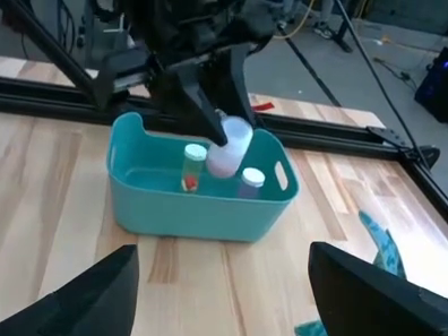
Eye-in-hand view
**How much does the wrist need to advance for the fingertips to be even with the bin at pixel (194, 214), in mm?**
252 mm from the fingertips.

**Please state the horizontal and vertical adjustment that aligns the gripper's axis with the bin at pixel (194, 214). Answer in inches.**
The gripper should go 0.6 in to the left and 3.6 in down.

